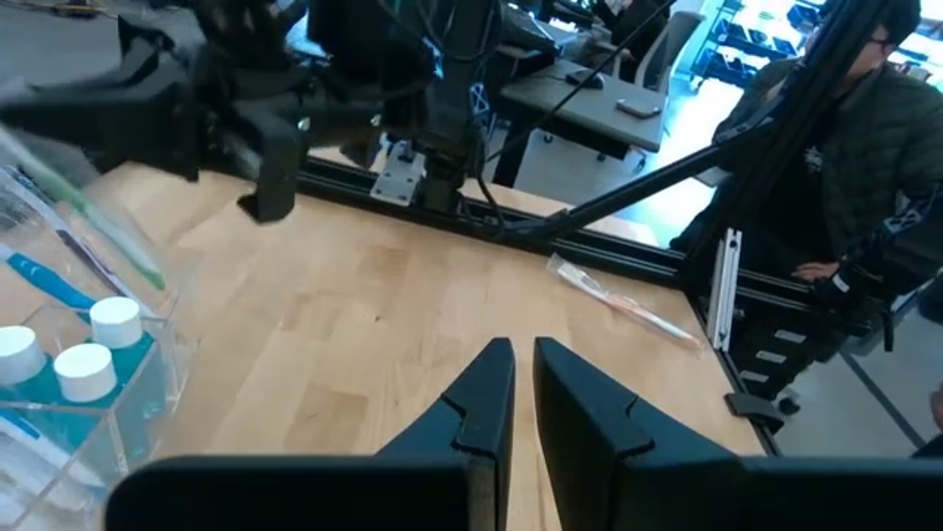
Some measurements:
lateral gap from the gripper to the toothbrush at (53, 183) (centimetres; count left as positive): +26
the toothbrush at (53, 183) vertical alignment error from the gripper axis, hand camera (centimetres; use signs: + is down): -1
